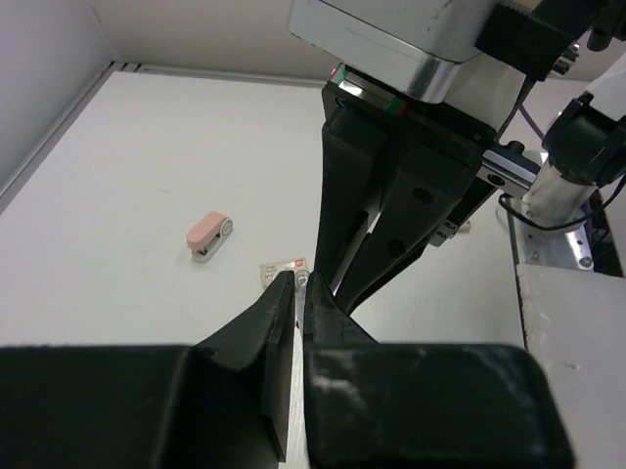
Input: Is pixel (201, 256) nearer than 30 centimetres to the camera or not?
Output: Nope.
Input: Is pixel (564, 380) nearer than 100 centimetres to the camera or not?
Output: Yep.
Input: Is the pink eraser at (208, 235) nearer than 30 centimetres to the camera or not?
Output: Nope.
